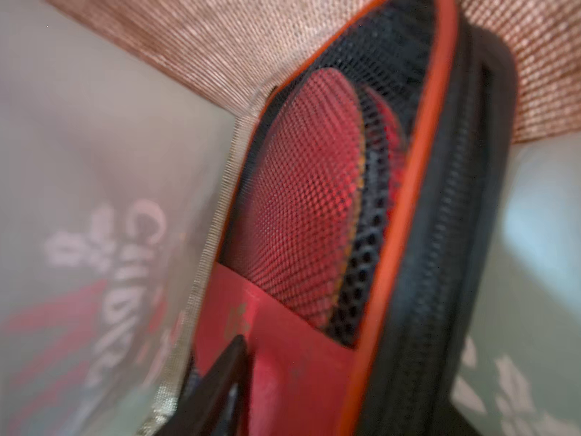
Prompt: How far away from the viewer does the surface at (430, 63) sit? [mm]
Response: Around 67 mm

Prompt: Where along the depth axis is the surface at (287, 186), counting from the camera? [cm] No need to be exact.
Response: Around 12 cm

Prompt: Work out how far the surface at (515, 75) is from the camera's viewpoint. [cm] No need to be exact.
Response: Around 6 cm

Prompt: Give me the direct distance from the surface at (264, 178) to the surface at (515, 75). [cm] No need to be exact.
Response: Around 10 cm

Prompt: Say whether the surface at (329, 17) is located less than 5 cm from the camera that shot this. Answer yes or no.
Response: No

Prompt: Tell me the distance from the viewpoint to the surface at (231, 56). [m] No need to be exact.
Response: Around 0.12 m

